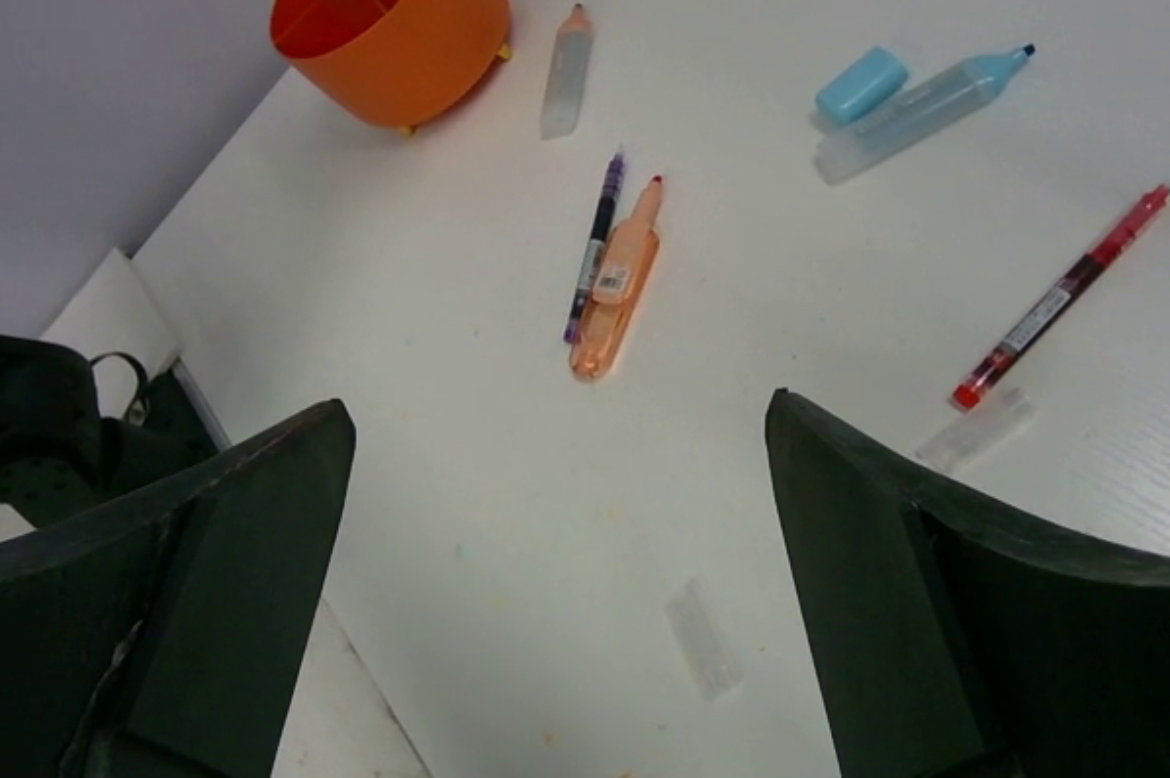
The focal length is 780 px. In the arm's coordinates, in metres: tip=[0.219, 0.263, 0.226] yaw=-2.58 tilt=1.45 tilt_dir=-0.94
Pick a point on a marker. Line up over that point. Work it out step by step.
Marker: pixel (1122, 235)
Spot straight below the gripper: (812, 602)
Error right in the picture: about 0.143 m
Error up in the picture: about 0.118 m
Picture right, in the arm's axes = (cos(yaw), sin(yaw)) = (cos(-2.58), sin(-2.58)) = (-0.846, -0.533)
Picture up, in the arm's axes = (-sin(yaw), cos(yaw)) = (0.533, -0.846)
Move = error right * picture right + error up * picture up = 0.143 * (-0.846, -0.533) + 0.118 * (0.533, -0.846) = (-0.058, -0.176) m
Target = tip + move = (0.219, 0.263) + (-0.058, -0.176) = (0.161, 0.087) m
Length of the move = sqrt((-0.058)^2 + (-0.176)^2) = 0.185 m
Lined up before moving (within 0.02 m)? 0.185 >= 0.02, so no
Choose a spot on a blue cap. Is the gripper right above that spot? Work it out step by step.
Blue cap: pixel (875, 79)
Spot straight below the gripper: (812, 602)
Error right in the picture: about 0.073 m
Error up in the picture: about 0.226 m
Picture right, in the arm's axes = (cos(yaw), sin(yaw)) = (cos(-2.58), sin(-2.58)) = (-0.846, -0.533)
Picture up, in the arm's axes = (-sin(yaw), cos(yaw)) = (0.533, -0.846)
Move = error right * picture right + error up * picture up = 0.073 * (-0.846, -0.533) + 0.226 * (0.533, -0.846) = (0.059, -0.230) m
Target = tip + move = (0.219, 0.263) + (0.059, -0.230) = (0.278, 0.033) m
Length of the move = sqrt(0.059^2 + (-0.230)^2) = 0.237 m
Lined up (within 0.02 m)? 0.237 >= 0.02, so no
